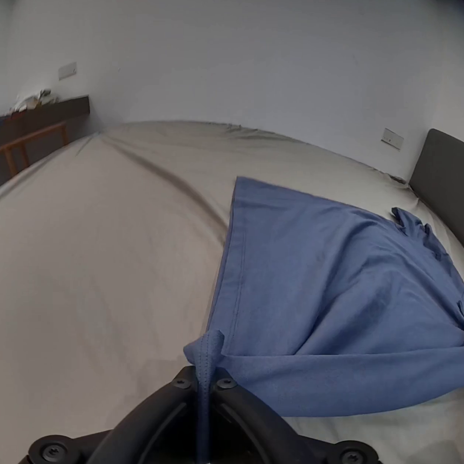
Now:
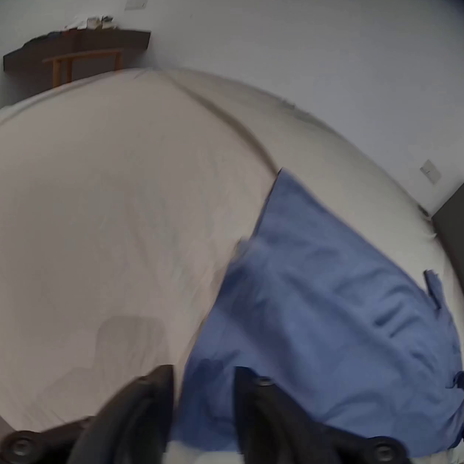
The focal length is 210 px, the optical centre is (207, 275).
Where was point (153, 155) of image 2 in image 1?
[92, 246]
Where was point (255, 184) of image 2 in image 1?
[200, 244]
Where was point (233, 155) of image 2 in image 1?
[174, 216]
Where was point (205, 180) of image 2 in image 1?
[145, 260]
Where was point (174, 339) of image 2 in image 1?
hidden
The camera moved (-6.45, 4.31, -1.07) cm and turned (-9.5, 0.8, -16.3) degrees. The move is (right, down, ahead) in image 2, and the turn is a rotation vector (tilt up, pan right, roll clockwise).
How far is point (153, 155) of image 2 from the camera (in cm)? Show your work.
Match in image 1: (92, 246)
Lens distortion: too large to triangulate
Depth ≈ 26.3 cm
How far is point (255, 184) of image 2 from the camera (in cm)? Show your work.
Match in image 1: (200, 244)
Lens distortion: too large to triangulate
Depth ≈ 28.4 cm
